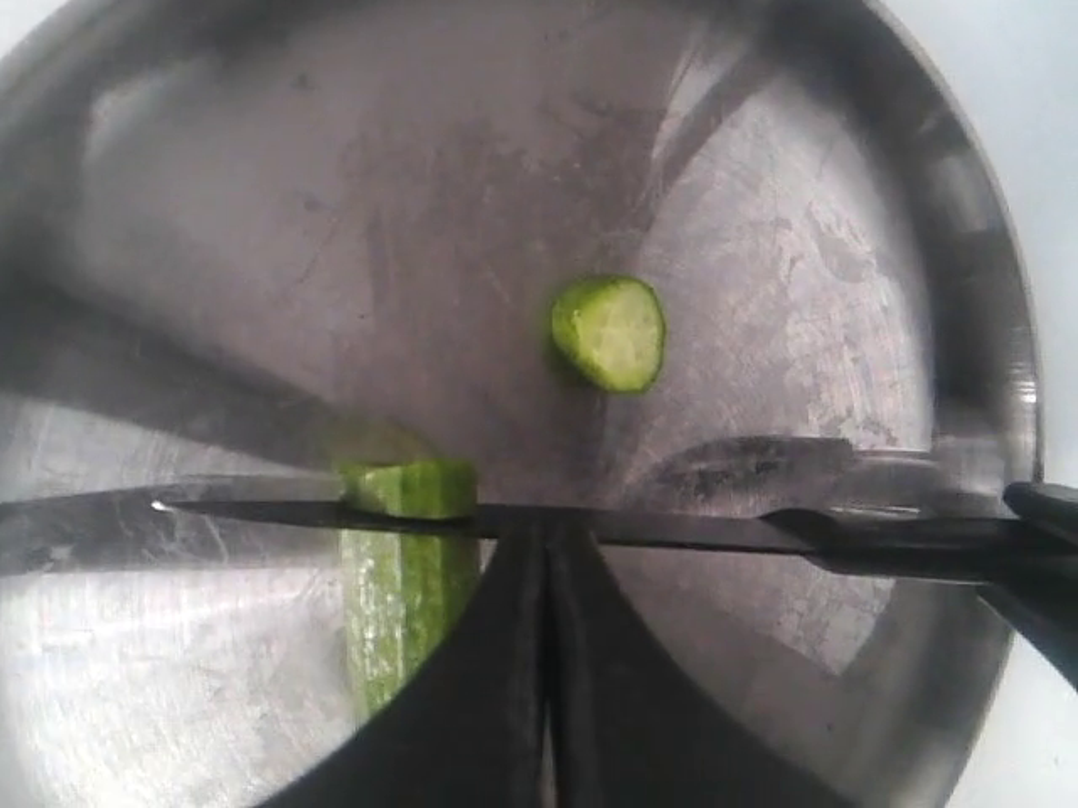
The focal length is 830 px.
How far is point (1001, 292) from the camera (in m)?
0.211
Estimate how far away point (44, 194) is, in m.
0.119
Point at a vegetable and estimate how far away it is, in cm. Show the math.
Location: (608, 327)
Endpoints: (608, 276), (608, 389)
Span in pixels = 389 - 276 = 113 px
True span ≈ 2.2 cm
Depth = focal length × true span / span in pixels = 830 × 2.2 / 113 = 16.2 cm
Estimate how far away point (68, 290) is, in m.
0.124
